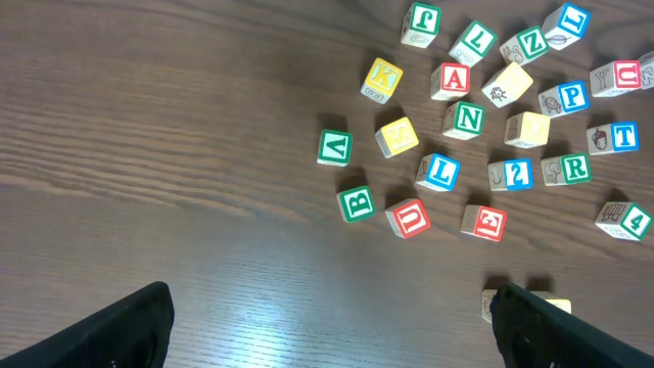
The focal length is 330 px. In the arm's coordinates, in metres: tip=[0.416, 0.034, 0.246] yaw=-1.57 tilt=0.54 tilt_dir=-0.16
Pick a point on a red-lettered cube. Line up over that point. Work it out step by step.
Red-lettered cube: pixel (407, 216)
Spot straight below the gripper: (305, 235)
Gap right in the picture ~ 0.098 m
Gap up in the picture ~ 0.021 m
Picture right, in the arm's axes = (cos(yaw), sin(yaw)) = (cos(-1.57), sin(-1.57)) = (0.001, -1.000)
Picture up, in the arm's axes = (-sin(yaw), cos(yaw)) = (1.000, 0.001)
Move = gap right * picture right + gap up * picture up = 0.098 * (0.001, -1.000) + 0.021 * (1.000, 0.001) = (0.021, -0.098) m
Goal = tip + move = (0.416, 0.034) + (0.021, -0.098) = (0.437, -0.064) m
Distance to move = sqrt(0.021**2 + (-0.098)**2) = 0.100 m
Lined up to begin with (within 0.02 m)? 0.100 >= 0.02, so no
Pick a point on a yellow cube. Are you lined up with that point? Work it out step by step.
Yellow cube: pixel (395, 136)
Spot straight below the gripper: (305, 235)
Gap right in the picture ~ 0.086 m
Gap up in the picture ~ 0.099 m
Picture right, in the arm's axes = (cos(yaw), sin(yaw)) = (cos(-1.57), sin(-1.57)) = (0.001, -1.000)
Picture up, in the arm's axes = (-sin(yaw), cos(yaw)) = (1.000, 0.001)
Move = gap right * picture right + gap up * picture up = 0.086 * (0.001, -1.000) + 0.099 * (1.000, 0.001) = (0.099, -0.086) m
Goal = tip + move = (0.416, 0.034) + (0.099, -0.086) = (0.515, -0.052) m
Distance to move = sqrt(0.099**2 + (-0.086)**2) = 0.131 m
Lined up (within 0.02 m)? 0.131 >= 0.02, so no
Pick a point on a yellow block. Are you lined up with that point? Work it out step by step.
Yellow block: pixel (514, 80)
Spot straight below the gripper: (305, 235)
Gap right in the picture ~ 0.211 m
Gap up in the picture ~ 0.161 m
Picture right, in the arm's axes = (cos(yaw), sin(yaw)) = (cos(-1.57), sin(-1.57)) = (0.001, -1.000)
Picture up, in the arm's axes = (-sin(yaw), cos(yaw)) = (1.000, 0.001)
Move = gap right * picture right + gap up * picture up = 0.211 * (0.001, -1.000) + 0.161 * (1.000, 0.001) = (0.161, -0.211) m
Goal = tip + move = (0.416, 0.034) + (0.161, -0.211) = (0.577, -0.177) m
Distance to move = sqrt(0.161**2 + (-0.211)**2) = 0.265 m
Lined up (within 0.02 m)? 0.265 >= 0.02, so no
